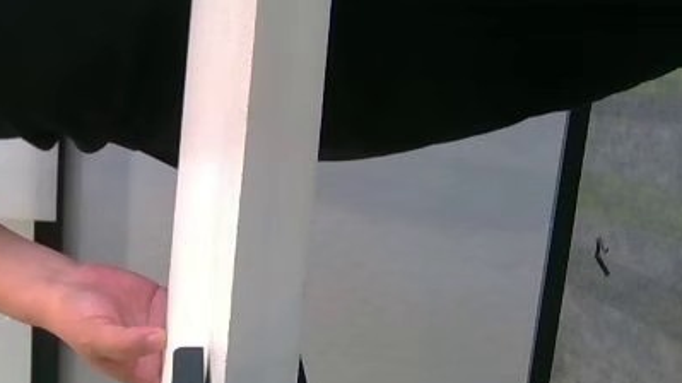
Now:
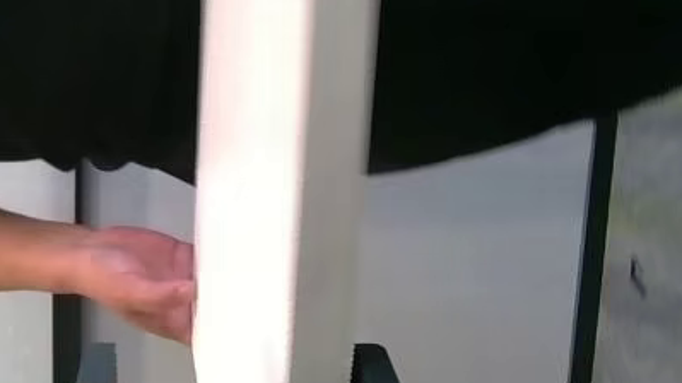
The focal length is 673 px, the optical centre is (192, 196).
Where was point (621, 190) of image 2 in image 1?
[590, 174]
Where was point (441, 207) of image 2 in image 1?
[417, 185]
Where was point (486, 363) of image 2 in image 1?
[454, 337]
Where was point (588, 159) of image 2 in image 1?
[561, 143]
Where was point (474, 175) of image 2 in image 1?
[450, 154]
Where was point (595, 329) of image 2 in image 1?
[560, 307]
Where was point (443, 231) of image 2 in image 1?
[418, 209]
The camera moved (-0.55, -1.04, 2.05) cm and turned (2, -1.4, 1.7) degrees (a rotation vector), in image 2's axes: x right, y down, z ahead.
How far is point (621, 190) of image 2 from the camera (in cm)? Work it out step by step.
In image 1: (590, 174)
Lens distortion: small
With the camera's turn undone = (590, 174) rotated by (-2, 1.4, -1.7) degrees = (612, 185)
Shift in x = 612 - 621 = -9 px, too small to triangulate
Depth by eye ≈ 120.7 cm
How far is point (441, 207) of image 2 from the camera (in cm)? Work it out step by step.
In image 1: (417, 185)
Lens distortion: small
With the camera's turn undone = (417, 185) rotated by (-2, 1.4, -1.7) degrees = (435, 202)
Shift in x = 435 - 441 = -6 px, too small to triangulate
Depth by eye ≈ 125.7 cm
